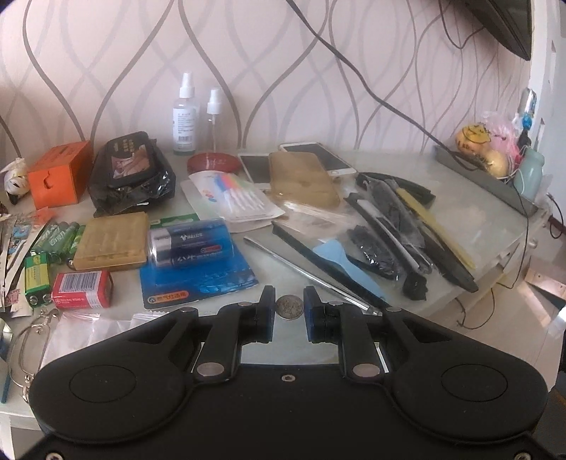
Relative to the camera, point (88, 257) sits at a depth of 15.6 centimetres.
Relative to the camera, point (454, 209) sits at a depth of 39.5 centimetres.
Relative to the camera, point (92, 251) sits at a depth of 16.2 centimetres.
